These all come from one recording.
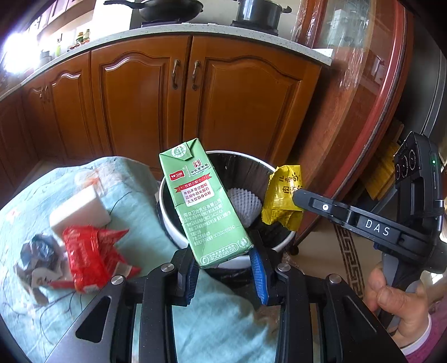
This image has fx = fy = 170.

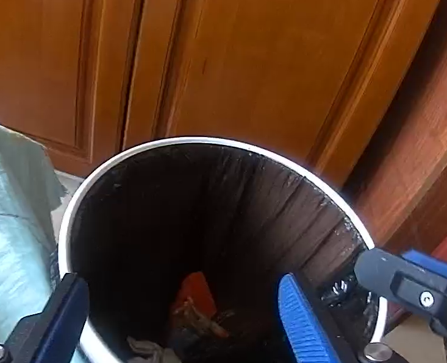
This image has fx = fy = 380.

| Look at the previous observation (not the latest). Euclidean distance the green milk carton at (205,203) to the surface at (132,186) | 205 millimeters. |
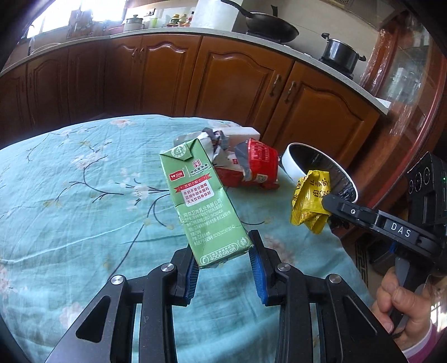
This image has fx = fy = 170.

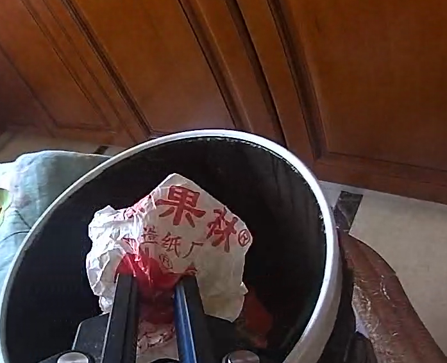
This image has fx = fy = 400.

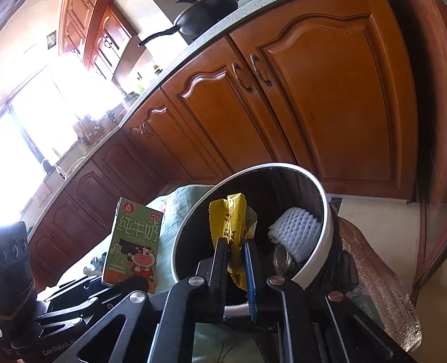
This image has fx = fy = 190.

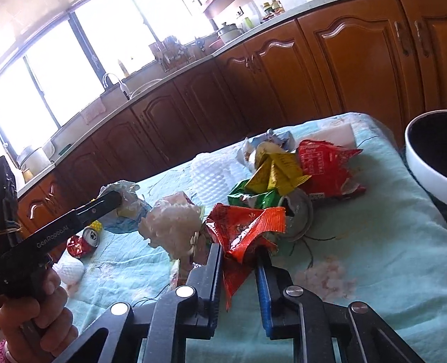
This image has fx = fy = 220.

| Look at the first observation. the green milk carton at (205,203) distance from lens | 94 millimeters. |
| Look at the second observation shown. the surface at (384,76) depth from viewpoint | 604 millimeters. |
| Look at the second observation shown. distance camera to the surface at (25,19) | 518 millimeters. |
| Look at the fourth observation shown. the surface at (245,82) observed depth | 671 millimeters. |
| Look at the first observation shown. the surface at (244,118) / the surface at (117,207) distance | 573 millimeters. |
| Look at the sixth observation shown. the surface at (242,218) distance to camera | 129 millimeters. |
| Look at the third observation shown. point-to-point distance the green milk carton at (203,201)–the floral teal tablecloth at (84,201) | 191 millimeters. |
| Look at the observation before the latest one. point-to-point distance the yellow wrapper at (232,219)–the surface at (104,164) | 1509 millimeters. |
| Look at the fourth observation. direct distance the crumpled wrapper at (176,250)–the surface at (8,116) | 1444 millimeters. |
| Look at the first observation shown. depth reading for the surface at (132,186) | 247 millimeters. |
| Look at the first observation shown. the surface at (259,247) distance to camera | 94 millimeters. |
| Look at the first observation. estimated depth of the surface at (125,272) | 130 millimeters. |
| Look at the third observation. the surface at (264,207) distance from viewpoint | 251 millimeters. |
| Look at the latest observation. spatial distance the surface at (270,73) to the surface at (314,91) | 273 millimeters. |
